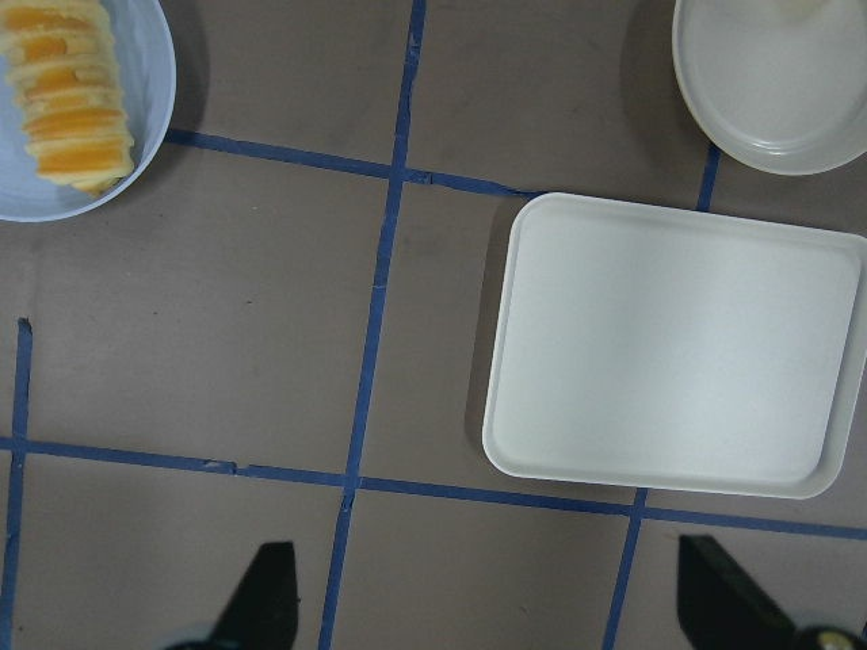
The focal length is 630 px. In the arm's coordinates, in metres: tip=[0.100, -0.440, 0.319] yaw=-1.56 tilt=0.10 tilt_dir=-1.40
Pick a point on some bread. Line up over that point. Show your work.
Bread: pixel (60, 109)
Spot straight below the gripper: (410, 361)
Gap right in the image ≈ -0.216 m
Gap up in the image ≈ 0.176 m
Image right, in the arm's axes = (cos(yaw), sin(yaw)) = (cos(-1.56), sin(-1.56)) = (0.011, -1.000)
Image up, in the arm's axes = (-sin(yaw), cos(yaw)) = (1.000, 0.011)
Move = gap right × image right + gap up × image up = -0.216 × (0.011, -1.000) + 0.176 × (1.000, 0.011) = (0.174, 0.218) m
Goal = tip + move = (0.100, -0.440) + (0.174, 0.218) = (0.274, -0.222) m
Distance to move = √(0.174² + 0.218²) = 0.279 m
Lined up before moving (within 0.02 m)? 0.279 ≥ 0.02, so no
